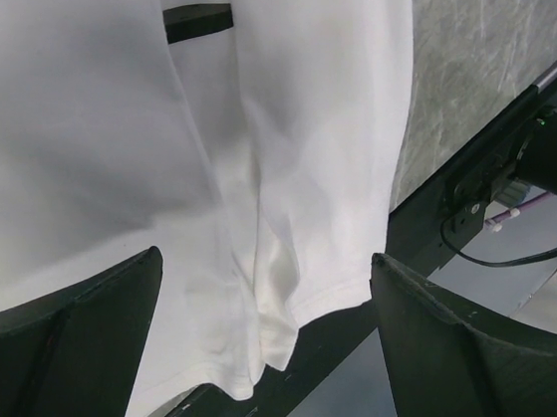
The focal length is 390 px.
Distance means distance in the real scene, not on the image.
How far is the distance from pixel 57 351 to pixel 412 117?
0.741ft

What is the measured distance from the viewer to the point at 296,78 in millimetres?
178

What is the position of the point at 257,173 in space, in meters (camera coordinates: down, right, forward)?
(-0.017, -0.010, 0.192)

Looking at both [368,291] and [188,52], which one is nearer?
[188,52]

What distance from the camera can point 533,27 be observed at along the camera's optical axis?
27.6cm

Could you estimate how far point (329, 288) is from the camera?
0.261 meters

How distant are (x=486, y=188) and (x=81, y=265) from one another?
0.316 m

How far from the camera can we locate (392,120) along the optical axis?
218 mm

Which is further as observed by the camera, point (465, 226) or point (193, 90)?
point (465, 226)

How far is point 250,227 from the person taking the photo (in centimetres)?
20.7

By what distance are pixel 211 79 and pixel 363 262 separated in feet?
0.535

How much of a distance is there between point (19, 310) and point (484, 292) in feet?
1.801

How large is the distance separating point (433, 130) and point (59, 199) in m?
0.229

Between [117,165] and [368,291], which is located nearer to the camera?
[117,165]

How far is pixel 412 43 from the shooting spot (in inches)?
7.77

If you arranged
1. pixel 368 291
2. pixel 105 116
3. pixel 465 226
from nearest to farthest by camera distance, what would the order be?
pixel 105 116 < pixel 368 291 < pixel 465 226

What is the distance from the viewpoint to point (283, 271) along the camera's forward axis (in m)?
0.224

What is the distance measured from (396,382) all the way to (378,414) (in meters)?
0.452

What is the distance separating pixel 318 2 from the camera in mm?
166

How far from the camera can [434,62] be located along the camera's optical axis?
23.1cm

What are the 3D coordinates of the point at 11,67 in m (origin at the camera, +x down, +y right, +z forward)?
(-0.043, -0.081, 0.117)

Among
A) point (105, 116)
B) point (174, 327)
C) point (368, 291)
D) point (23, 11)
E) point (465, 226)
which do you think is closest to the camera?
point (23, 11)

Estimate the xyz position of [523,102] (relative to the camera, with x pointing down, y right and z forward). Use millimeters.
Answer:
(-88, 202, 319)
